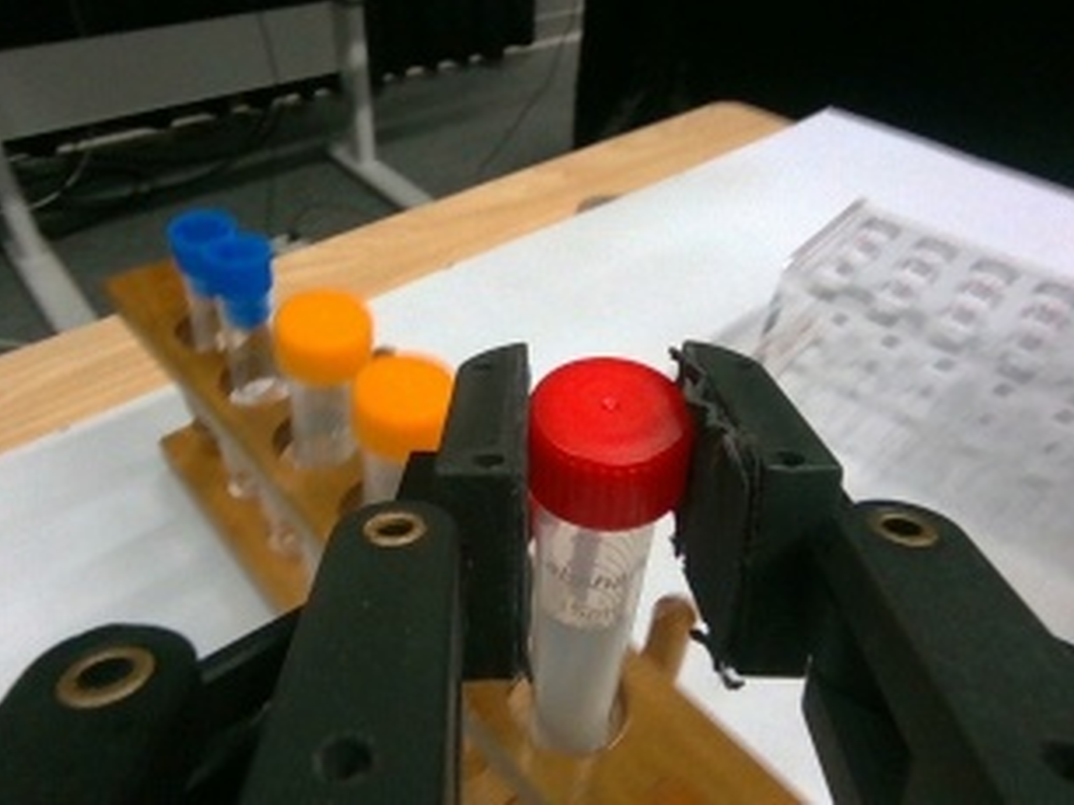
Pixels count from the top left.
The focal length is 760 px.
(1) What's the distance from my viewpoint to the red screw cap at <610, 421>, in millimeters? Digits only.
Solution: 92
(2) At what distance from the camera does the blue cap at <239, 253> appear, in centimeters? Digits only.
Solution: 19.0
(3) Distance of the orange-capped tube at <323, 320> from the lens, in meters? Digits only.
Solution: 0.162
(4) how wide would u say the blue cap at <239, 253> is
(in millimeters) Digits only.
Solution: 15
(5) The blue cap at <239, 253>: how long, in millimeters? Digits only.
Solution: 24
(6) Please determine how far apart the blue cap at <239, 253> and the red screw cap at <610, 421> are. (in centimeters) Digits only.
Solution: 13.4
